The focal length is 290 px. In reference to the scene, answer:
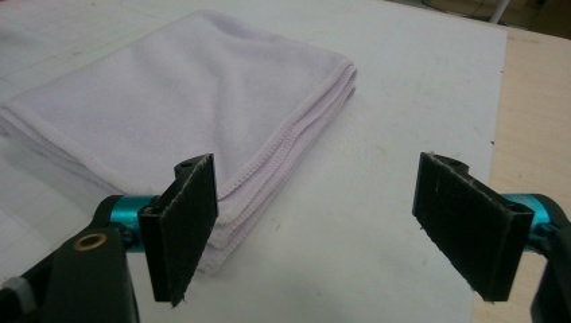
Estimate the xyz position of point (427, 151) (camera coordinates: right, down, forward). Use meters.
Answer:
(0.104, -0.007, 0.213)

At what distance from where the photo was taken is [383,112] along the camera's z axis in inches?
9.58

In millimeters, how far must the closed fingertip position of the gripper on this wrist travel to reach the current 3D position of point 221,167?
61

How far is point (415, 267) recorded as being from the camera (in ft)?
0.499

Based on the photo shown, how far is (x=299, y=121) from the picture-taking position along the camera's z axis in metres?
0.186

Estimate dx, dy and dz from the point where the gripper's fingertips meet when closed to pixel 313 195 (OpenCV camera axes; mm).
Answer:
(9, 15, 70)

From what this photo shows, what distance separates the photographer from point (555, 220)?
0.069 metres

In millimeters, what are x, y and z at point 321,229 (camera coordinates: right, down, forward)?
(20, 39, 166)

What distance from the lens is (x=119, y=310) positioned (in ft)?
0.150

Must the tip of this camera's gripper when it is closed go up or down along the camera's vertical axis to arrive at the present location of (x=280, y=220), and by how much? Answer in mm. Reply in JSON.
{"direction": "down", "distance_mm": 27}

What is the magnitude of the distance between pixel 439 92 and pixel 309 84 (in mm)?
141

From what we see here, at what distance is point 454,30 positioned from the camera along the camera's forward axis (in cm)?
36.7

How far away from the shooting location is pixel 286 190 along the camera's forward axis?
184 mm

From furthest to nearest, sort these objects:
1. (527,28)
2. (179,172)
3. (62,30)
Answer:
(527,28)
(62,30)
(179,172)

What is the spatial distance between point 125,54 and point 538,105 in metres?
0.352

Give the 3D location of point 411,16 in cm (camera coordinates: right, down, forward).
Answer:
(17.0, -19.5, 39.2)

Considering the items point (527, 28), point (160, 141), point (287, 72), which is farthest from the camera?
point (527, 28)

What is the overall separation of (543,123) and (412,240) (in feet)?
0.600

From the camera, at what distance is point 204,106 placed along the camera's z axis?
0.628 feet

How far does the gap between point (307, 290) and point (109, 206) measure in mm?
101

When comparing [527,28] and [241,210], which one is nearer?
[241,210]

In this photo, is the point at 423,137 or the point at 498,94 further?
the point at 498,94

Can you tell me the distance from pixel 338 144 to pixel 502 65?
0.233 meters

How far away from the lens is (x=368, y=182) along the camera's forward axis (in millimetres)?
191

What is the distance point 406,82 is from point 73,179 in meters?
0.279

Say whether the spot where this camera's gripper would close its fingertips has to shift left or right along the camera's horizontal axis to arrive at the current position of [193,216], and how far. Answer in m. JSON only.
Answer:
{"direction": "left", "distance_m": 0.034}

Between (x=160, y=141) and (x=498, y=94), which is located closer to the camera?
(x=160, y=141)
